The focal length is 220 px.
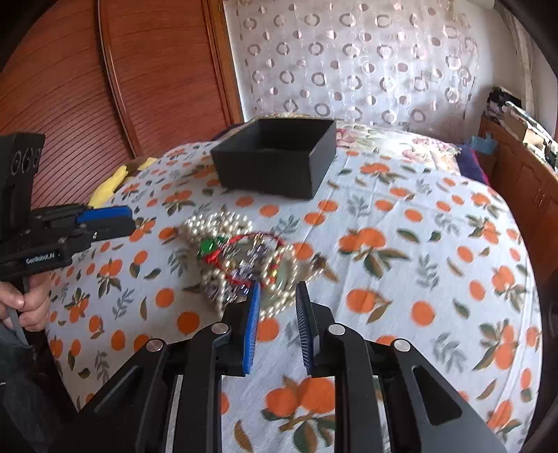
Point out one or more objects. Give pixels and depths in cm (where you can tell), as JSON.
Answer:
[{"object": "red bracelet", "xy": [258, 240]}, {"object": "box", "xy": [276, 153], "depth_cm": 20.4}, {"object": "pearls", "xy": [216, 223], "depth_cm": 20.7}]

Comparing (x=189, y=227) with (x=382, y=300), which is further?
(x=189, y=227)

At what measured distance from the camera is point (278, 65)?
162.3cm

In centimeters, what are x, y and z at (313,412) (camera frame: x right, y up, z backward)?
(2.1, -10.7, -9.6)

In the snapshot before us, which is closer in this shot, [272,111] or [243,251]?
[243,251]

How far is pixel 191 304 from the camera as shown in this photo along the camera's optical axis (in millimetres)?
161

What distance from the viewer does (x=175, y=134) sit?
0.941 metres

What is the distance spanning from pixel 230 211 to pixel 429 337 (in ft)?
0.751

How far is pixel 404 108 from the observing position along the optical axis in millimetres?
1442

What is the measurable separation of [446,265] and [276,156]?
195 mm

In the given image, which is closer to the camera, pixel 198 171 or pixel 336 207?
pixel 336 207

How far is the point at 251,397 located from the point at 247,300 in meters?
0.071

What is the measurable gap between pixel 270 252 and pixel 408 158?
96.4 centimetres

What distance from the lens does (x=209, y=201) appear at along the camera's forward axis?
0.260m

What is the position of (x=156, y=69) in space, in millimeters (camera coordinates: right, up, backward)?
(-585, 794, -671)

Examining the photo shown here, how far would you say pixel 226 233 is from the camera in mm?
194

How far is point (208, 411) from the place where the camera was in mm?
40

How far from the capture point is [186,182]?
31.0 centimetres
